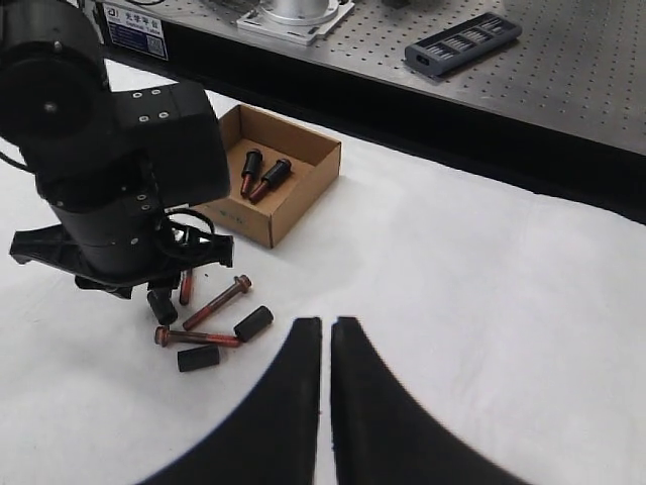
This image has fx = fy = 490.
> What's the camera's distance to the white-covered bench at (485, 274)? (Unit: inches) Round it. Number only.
20
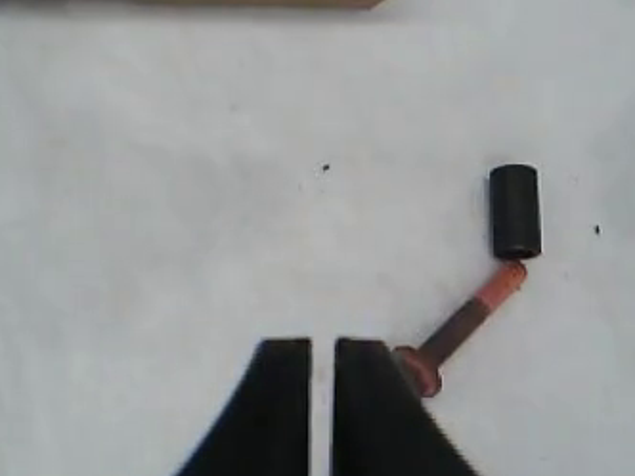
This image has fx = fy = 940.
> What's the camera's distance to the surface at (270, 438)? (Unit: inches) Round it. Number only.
4
